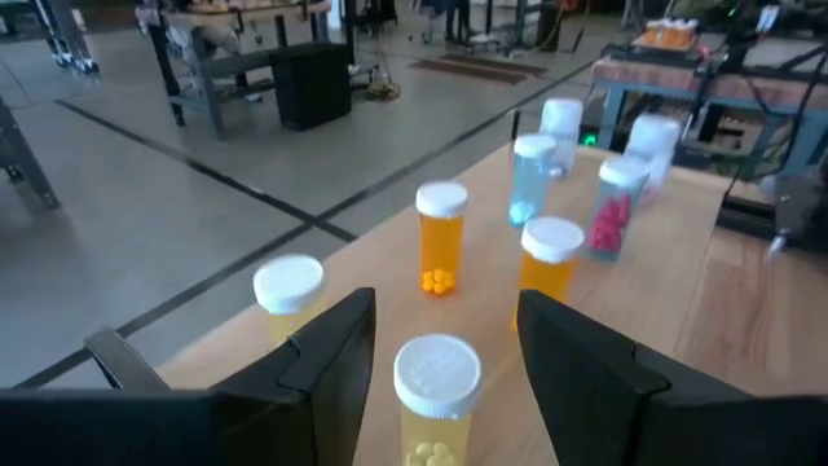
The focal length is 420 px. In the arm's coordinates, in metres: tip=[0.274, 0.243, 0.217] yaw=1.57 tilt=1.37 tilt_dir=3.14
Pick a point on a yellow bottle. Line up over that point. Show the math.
Yellow bottle: pixel (439, 394)
Where the gripper would land: (452, 377)
Gap right in the image: about -0.004 m
Gap up in the image: about -0.006 m
Image right, in the arm's axes = (cos(yaw), sin(yaw)) = (cos(1.57), sin(1.57)) = (0.001, 1.000)
Image up, in the arm's axes = (-sin(yaw), cos(yaw)) = (-1.000, 0.001)
Move = gap right * image right + gap up * image up = -0.004 * (0.001, 1.000) + (-0.006) * (-1.000, 0.001) = (0.006, -0.004) m
Target = tip + move = (0.274, 0.243) + (0.006, -0.004) = (0.280, 0.239) m
Distance to move = sqrt(0.006^2 + (-0.004)^2) = 0.007 m
Lined up to begin with (within 0.02 m)? 0.007 < 0.02, so yes
